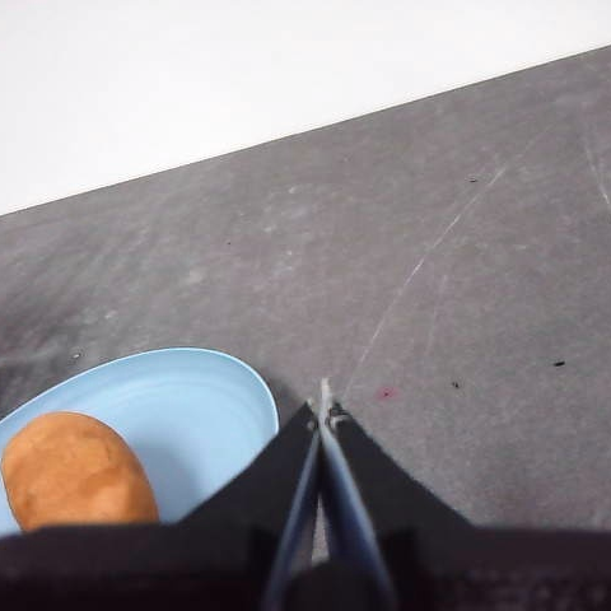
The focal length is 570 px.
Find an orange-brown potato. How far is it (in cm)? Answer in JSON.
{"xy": [70, 471], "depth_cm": 24.3}
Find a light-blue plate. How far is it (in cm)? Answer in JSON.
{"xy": [194, 410], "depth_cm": 33.7}
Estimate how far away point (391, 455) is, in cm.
27.5
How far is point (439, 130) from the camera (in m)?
0.613
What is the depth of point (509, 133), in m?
0.552
